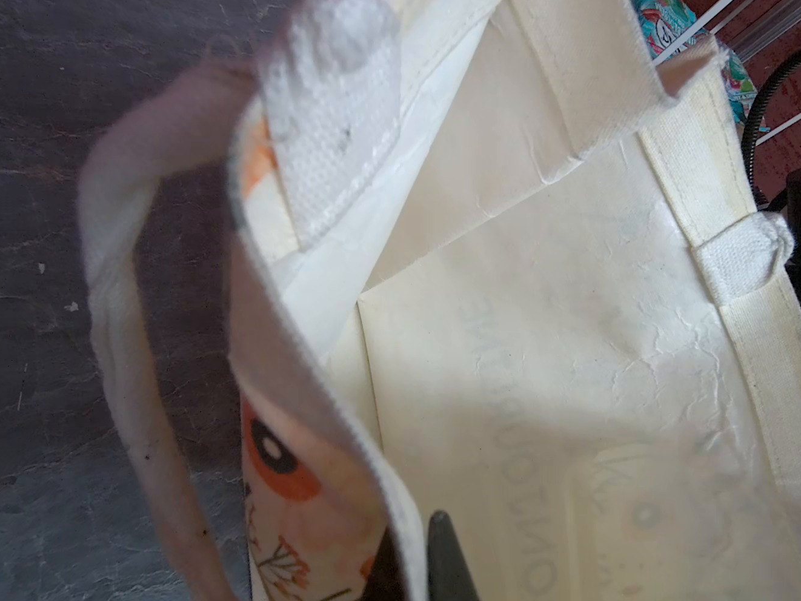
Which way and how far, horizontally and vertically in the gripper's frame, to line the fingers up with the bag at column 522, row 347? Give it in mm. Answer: 70 millimeters right / 56 millimeters down
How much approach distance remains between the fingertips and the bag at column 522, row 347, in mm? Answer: about 164 millimeters
